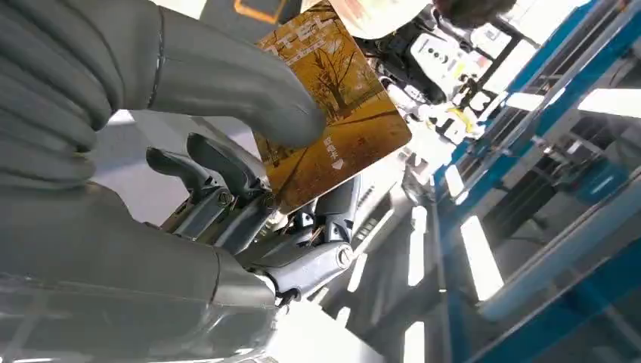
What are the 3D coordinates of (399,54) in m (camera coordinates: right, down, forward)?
(0.485, -0.799, 2.016)

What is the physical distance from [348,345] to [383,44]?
3.126 metres

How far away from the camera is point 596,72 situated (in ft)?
12.022

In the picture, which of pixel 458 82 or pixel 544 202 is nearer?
pixel 458 82

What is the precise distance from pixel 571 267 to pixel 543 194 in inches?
50.89

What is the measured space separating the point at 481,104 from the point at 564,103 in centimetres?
260.5

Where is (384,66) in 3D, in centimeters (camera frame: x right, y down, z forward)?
(41.3, -76.5, 213.2)

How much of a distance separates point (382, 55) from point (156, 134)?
4.685 ft

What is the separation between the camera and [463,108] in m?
2.102

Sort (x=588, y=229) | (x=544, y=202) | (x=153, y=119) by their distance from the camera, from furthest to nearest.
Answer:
1. (x=544, y=202)
2. (x=588, y=229)
3. (x=153, y=119)

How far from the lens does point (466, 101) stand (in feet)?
6.840

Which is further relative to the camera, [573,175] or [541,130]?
[541,130]

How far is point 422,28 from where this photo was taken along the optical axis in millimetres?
2013

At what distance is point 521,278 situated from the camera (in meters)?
2.295

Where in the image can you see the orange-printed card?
(332, 113)

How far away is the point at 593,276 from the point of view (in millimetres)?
1844

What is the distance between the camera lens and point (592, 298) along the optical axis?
186.7cm

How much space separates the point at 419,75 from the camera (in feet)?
6.588
